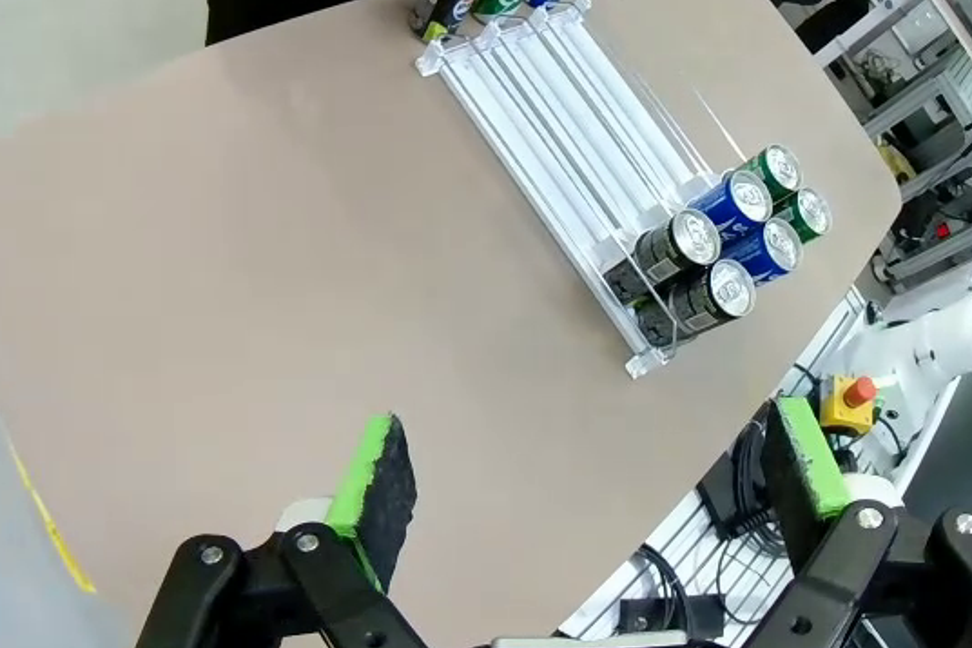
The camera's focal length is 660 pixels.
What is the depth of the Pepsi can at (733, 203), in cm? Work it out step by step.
Physical size: about 5.3 cm
Endpoints: (718, 184), (754, 229)
Size in pixels = sqrt((754 - 718)^2 + (229 - 184)^2) = 58 px
Distance from the camera = focal length * physical size / size in pixels = 660 * 5.3 / 58 = 60.3 cm
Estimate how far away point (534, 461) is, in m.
0.538
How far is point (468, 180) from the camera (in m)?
0.616
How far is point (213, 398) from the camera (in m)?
0.438
